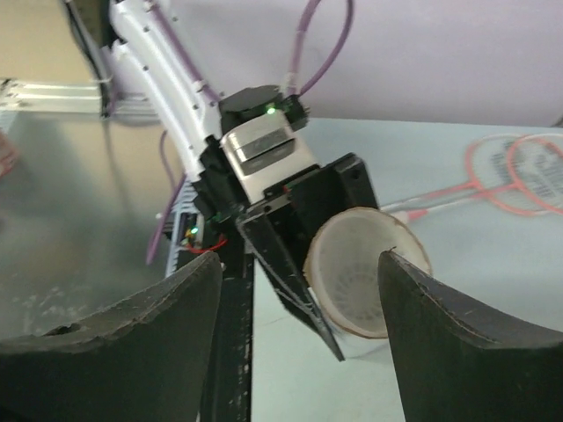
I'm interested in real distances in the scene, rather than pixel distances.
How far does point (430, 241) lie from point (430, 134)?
0.856 ft

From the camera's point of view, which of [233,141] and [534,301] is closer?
[233,141]

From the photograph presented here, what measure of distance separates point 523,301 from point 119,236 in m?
0.667

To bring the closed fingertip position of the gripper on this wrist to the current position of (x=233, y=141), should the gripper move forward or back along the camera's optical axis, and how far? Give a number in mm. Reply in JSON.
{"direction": "forward", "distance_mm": 99}

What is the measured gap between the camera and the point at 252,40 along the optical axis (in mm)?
704

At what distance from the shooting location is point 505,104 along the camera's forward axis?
81.9 cm

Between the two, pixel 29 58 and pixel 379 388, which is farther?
pixel 29 58

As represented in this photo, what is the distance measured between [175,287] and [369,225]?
5.19 inches

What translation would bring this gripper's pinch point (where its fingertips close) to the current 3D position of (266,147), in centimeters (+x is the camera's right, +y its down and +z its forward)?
(-1.6, -5.9, 9.8)

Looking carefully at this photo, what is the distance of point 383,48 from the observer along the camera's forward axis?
712 millimetres

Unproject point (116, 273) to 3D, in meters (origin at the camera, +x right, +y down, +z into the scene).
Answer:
(-0.252, 0.096, 0.590)

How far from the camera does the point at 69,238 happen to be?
620mm

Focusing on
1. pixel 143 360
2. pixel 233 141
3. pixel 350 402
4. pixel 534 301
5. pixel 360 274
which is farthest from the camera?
pixel 534 301

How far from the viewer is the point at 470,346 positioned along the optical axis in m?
0.065

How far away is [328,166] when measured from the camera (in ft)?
0.927

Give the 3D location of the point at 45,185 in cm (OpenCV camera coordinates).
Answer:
(-41.0, -4.5, 67.4)

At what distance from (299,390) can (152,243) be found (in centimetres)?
31.1

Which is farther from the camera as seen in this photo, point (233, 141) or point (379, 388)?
point (379, 388)

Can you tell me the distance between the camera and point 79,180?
683 millimetres

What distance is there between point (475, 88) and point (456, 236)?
34.9 centimetres

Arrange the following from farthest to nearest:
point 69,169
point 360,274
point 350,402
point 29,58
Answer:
1. point 29,58
2. point 69,169
3. point 350,402
4. point 360,274

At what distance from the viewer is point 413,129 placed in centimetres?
79.2

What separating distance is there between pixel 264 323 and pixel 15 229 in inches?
16.88

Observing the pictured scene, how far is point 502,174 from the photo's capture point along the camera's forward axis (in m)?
0.730

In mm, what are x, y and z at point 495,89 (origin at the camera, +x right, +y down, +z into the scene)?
(460, -262, 786)

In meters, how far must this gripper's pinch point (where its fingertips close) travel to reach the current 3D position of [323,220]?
0.152

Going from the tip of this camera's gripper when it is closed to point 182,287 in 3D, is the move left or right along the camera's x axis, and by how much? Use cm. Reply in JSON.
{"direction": "left", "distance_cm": 3.3}
